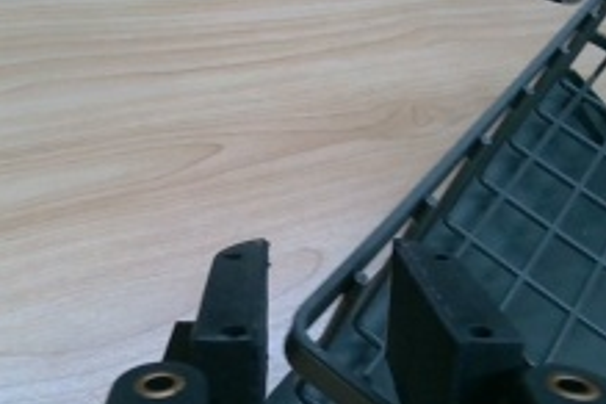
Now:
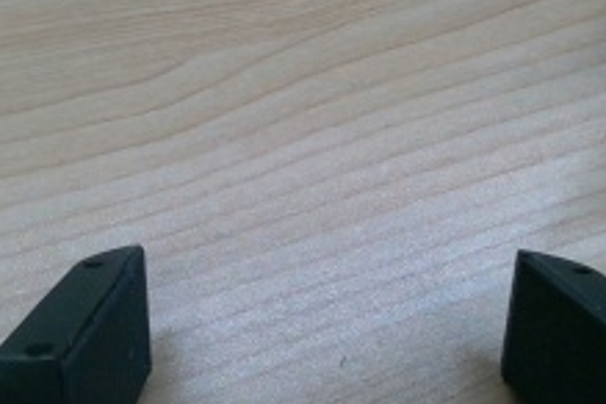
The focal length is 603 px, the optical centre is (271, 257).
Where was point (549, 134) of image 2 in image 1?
out of view
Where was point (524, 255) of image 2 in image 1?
on the gripper
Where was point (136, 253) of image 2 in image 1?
on the gripper
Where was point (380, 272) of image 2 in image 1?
out of view
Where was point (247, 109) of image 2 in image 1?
out of view
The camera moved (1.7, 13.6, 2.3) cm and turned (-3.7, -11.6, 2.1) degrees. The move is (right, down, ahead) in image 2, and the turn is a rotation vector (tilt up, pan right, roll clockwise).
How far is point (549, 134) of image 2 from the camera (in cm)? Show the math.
Same point in image 1: out of view, so can't triangulate
Depth by eye ≈ 13.8 cm
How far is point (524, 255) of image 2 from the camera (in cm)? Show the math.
Same point in image 1: it moves with the camera, so can't triangulate
Depth by eye ≈ 9.0 cm
